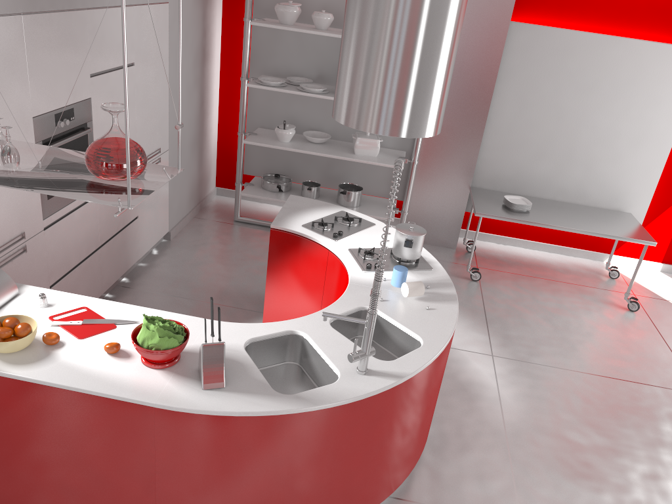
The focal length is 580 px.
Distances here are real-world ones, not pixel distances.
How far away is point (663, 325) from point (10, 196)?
509 cm

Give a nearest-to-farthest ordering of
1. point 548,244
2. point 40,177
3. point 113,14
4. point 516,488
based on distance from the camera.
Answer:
point 40,177
point 516,488
point 113,14
point 548,244

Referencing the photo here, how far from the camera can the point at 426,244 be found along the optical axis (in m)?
6.01

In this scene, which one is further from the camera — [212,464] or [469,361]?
[469,361]

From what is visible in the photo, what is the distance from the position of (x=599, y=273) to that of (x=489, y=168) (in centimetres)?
159

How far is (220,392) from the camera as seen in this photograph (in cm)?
228

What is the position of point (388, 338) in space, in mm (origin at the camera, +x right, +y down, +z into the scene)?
(270, 444, 2975)

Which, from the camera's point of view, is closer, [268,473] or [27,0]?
[268,473]

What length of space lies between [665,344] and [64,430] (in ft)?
14.9

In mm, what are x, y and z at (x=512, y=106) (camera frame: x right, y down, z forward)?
(1638, -1346, 5391)

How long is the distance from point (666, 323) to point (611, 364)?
1106 millimetres

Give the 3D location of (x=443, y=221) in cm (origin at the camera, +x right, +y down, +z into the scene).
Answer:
(108, -31, 588)

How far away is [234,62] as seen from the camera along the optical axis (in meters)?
5.89

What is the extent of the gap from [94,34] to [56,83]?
491 millimetres

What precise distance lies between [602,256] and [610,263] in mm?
117

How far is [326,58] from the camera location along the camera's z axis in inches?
215

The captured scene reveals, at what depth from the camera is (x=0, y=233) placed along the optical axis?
299 cm

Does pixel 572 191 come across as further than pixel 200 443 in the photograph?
Yes

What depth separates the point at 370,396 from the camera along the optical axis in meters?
2.40

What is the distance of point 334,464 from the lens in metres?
2.48

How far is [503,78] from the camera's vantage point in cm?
530

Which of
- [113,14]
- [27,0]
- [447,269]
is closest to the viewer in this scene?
[27,0]

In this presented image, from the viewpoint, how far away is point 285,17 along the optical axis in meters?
4.94
